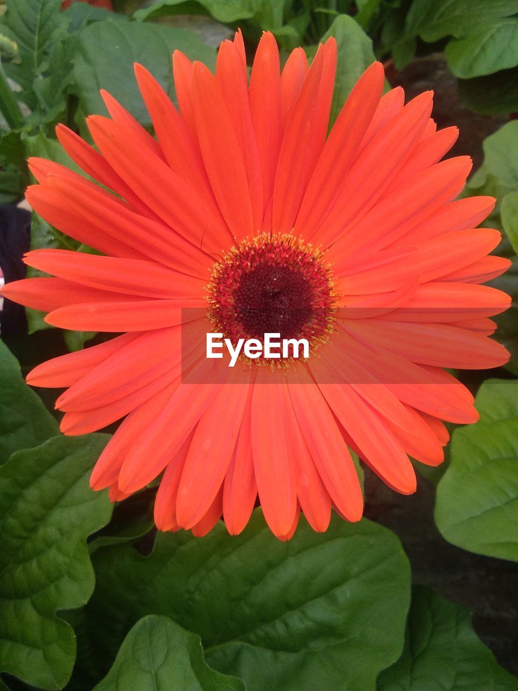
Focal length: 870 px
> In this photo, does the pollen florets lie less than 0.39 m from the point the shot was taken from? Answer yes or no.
Yes.
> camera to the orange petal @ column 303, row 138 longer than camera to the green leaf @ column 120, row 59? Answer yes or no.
No.
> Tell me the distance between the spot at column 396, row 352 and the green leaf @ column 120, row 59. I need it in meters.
0.099 m.
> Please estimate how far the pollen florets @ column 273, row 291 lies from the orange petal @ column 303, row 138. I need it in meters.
0.044 m.
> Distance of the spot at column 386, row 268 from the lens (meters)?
0.177 m.
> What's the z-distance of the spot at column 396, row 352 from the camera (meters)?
0.178 m.
